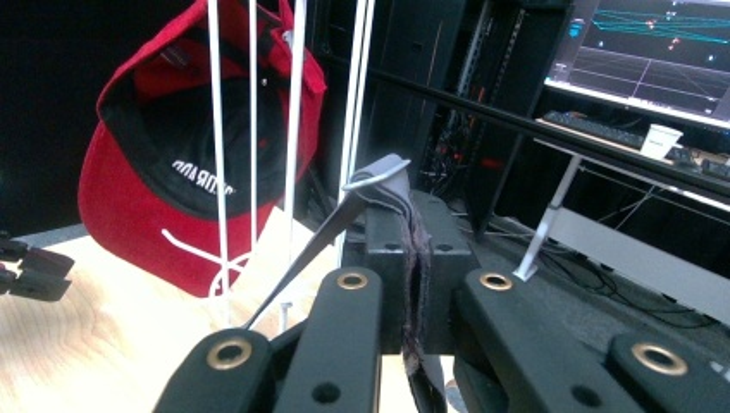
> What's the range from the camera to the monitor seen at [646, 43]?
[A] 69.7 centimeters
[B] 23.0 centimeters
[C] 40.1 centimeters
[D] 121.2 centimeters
D
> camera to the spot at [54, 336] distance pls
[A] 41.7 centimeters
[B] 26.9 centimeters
A
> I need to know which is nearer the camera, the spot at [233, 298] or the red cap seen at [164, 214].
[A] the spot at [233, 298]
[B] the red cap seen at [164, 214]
B
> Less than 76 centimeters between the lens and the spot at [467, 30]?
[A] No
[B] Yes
A
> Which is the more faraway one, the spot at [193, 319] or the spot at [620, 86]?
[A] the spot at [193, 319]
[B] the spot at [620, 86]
B
